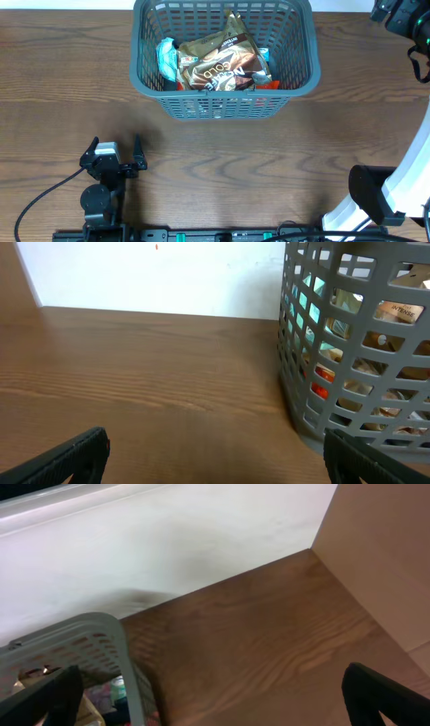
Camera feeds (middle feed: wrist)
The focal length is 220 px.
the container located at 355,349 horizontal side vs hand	Right.
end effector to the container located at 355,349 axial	83 mm.
